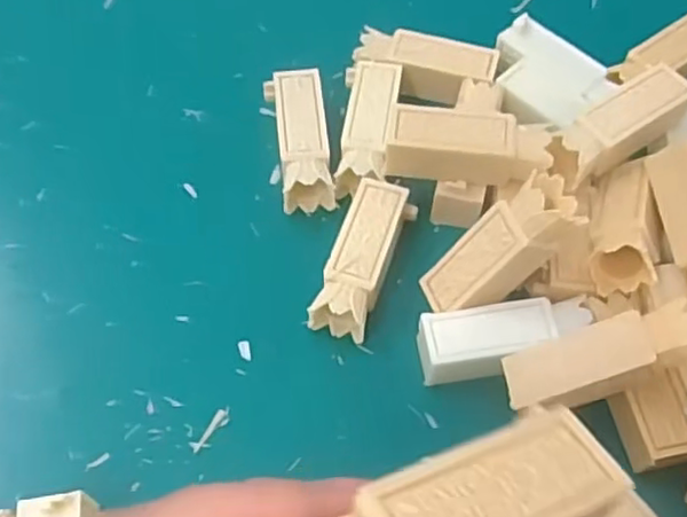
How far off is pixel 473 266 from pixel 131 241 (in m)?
0.137

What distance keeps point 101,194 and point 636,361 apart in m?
0.218

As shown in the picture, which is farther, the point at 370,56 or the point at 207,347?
the point at 370,56

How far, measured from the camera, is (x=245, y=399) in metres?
0.265

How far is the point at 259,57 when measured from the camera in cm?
35.2

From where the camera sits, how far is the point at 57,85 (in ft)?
1.135

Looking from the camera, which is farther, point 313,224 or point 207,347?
point 313,224

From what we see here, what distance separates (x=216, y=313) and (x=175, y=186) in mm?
63

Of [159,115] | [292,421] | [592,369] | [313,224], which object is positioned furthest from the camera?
[159,115]

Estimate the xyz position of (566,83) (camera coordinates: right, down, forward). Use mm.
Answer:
(95, -74, 318)

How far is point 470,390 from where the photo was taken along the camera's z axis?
0.263 m

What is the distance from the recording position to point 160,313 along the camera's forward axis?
28.3 centimetres

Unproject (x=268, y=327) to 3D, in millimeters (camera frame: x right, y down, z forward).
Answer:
(-28, 26, 279)

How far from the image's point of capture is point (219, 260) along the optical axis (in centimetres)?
29.6

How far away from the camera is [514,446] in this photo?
0.429 feet

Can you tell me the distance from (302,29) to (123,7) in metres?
0.088

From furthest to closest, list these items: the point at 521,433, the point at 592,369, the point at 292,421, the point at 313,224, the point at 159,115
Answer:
the point at 159,115
the point at 313,224
the point at 292,421
the point at 592,369
the point at 521,433

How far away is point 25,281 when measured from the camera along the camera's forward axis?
0.290 metres

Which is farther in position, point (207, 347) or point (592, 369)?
point (207, 347)

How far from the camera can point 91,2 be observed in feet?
1.226

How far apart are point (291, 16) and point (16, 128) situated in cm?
13.6

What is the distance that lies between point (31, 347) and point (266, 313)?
87mm

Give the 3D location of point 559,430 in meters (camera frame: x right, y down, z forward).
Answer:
(0.040, 0.032, 0.135)
